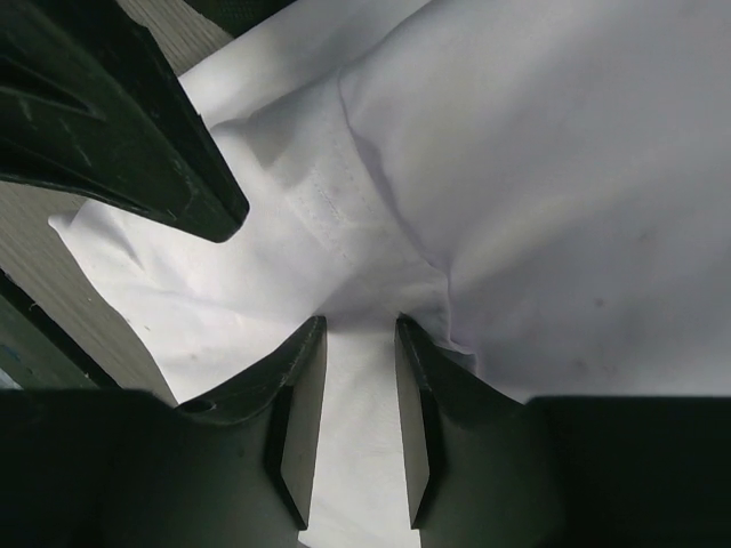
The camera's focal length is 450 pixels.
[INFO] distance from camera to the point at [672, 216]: 9 cm
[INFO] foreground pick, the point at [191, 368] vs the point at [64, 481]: the point at [64, 481]
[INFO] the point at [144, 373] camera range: 27 cm
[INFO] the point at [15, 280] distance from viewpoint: 28 cm
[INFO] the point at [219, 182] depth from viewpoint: 8 cm
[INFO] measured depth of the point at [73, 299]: 26 cm
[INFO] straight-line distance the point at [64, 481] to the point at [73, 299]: 27 cm
